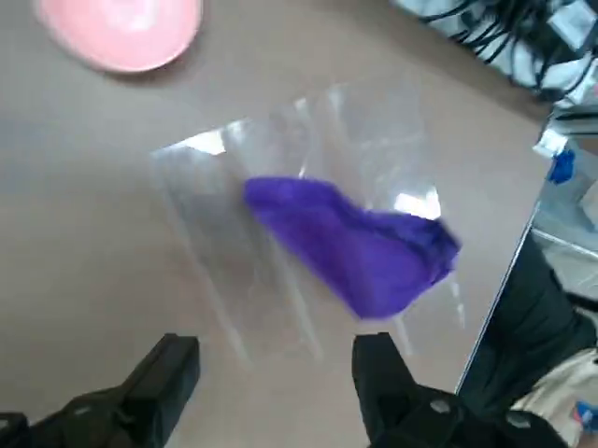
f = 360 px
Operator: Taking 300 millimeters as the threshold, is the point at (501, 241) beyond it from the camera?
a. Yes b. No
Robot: a
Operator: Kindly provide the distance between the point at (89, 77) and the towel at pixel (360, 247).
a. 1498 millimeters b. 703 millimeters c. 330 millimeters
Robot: c
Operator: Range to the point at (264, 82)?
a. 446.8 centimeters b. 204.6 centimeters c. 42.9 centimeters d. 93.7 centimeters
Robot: c
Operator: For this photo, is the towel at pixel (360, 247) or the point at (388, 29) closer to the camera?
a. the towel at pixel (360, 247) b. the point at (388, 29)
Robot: a
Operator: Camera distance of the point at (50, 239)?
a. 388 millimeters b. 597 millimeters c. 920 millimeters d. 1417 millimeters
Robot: a
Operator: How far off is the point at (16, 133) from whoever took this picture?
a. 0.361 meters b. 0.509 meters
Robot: a
